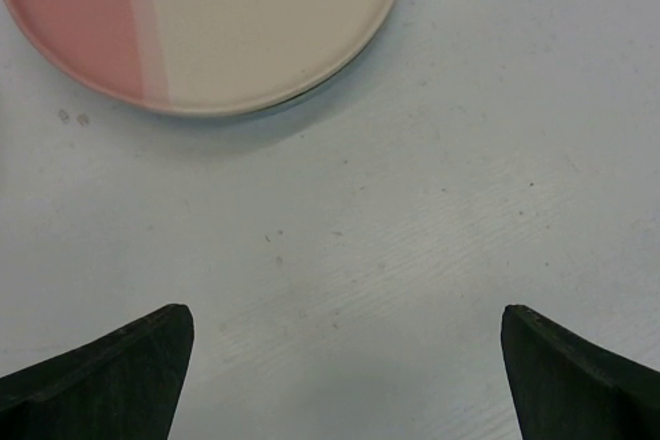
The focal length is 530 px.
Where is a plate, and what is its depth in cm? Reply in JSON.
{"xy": [182, 22], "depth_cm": 29.0}
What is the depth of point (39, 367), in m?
0.098
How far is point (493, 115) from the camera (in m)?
0.295
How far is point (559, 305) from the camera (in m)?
0.279
